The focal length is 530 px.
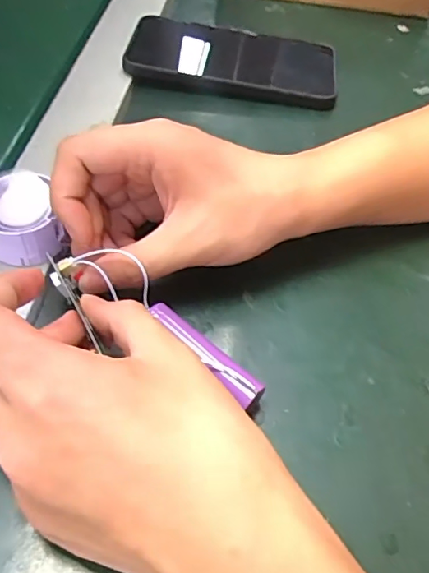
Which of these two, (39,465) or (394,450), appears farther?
(394,450)

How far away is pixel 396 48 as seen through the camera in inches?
18.11

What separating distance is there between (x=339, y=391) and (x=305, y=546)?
0.103m

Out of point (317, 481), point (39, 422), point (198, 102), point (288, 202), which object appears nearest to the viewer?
point (39, 422)

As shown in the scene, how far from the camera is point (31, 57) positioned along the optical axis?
4.811 ft

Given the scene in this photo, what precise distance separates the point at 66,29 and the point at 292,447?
156.8 cm

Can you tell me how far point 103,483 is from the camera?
0.554ft

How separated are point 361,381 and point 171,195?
12.8 centimetres

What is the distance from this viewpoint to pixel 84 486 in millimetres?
169

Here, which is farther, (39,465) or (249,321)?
(249,321)

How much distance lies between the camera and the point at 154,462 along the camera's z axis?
169 mm

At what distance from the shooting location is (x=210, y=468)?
0.569 feet

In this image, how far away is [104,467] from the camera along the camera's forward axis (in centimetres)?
16.8

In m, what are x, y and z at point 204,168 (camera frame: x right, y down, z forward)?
(-0.005, -0.057, 0.251)

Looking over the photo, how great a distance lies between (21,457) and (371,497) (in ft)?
0.480

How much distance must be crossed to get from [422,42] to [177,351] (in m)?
0.409

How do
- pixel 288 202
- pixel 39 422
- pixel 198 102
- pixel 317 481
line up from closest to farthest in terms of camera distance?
pixel 39 422 < pixel 317 481 < pixel 288 202 < pixel 198 102

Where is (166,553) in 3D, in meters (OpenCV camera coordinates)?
(-0.015, 0.083, 0.173)

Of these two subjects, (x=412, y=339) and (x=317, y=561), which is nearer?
(x=317, y=561)

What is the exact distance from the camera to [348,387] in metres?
0.264

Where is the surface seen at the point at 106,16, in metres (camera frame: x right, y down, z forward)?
(-0.093, -0.232, 0.432)

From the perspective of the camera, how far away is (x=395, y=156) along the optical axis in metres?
0.286

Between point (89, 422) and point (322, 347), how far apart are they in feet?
0.474
